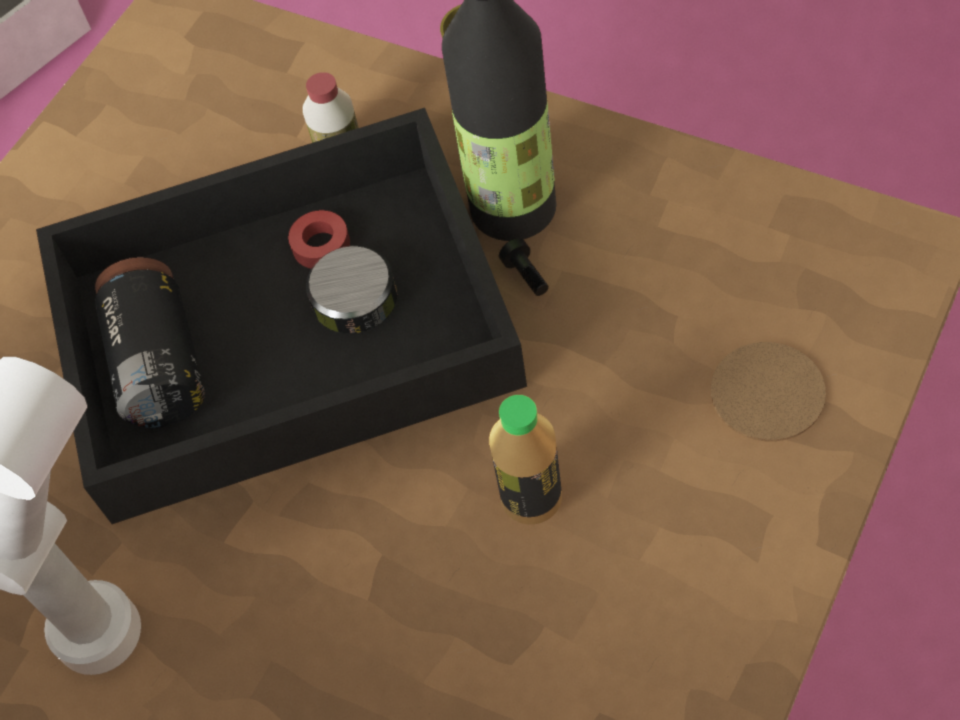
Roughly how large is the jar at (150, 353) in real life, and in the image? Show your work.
Physical size ≈ 16.4 cm
Endpoints: (130, 258), (166, 425)
Size in pixels = √((166 - 130)² + (425 - 258)²) = 171 px
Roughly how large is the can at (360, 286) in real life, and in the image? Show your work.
Physical size ≈ 8.4 cm
Endpoints: (309, 301), (393, 277)
Size in pixels = √((393 - 309)² + (301 - 277)²) = 87 px
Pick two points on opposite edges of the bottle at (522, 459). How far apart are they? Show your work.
Physical size ≈ 5.3 cm
Endpoints: (494, 465), (557, 453)
Size in pixels = √((557 - 494)² + (465 - 453)²) = 64 px
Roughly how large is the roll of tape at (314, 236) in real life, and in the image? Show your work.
Physical size ≈ 5.8 cm
Endpoints: (292, 250), (342, 221)
Size in pixels = √((342 - 292)² + (250 - 221)²) = 58 px
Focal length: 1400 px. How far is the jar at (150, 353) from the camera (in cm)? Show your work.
Distance from the camera = focal length · physical size / size in pixels = 1400 · 16.4 / 171 = 134.3 cm
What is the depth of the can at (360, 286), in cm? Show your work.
Distance from the camera = focal length · physical size / size in pixels = 1400 · 8.4 / 87 = 135.2 cm
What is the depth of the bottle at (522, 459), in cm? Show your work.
Distance from the camera = focal length · physical size / size in pixels = 1400 · 5.3 / 64 = 115.9 cm
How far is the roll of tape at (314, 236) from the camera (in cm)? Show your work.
Distance from the camera = focal length · physical size / size in pixels = 1400 · 5.8 / 58 = 140.0 cm
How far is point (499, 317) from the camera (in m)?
1.254
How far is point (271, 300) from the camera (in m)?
1.378
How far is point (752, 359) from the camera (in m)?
1.287
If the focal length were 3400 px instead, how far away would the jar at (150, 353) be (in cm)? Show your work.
Distance from the camera = focal length · physical size / size in pixels = 3400 · 16.4 / 171 = 326.1 cm
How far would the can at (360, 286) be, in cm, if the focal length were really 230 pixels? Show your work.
Distance from the camera = focal length · physical size / size in pixels = 230 · 8.4 / 87 = 22.2 cm
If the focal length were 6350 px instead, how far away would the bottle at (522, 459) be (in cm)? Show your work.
Distance from the camera = focal length · physical size / size in pixels = 6350 · 5.3 / 64 = 525.9 cm
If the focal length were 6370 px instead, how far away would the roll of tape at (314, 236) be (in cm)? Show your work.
Distance from the camera = focal length · physical size / size in pixels = 6370 · 5.8 / 58 = 637.0 cm
